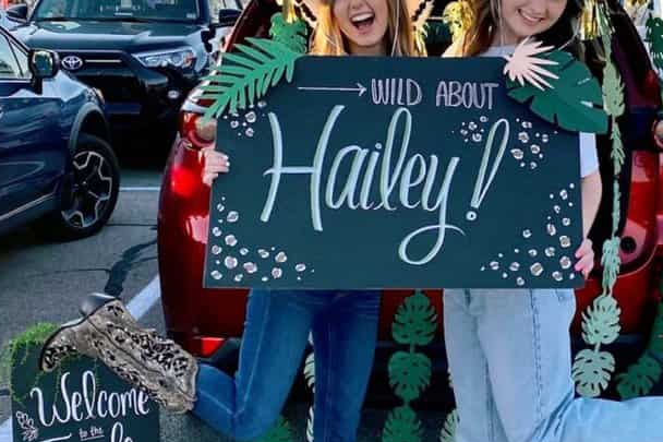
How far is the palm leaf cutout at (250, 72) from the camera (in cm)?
222.3
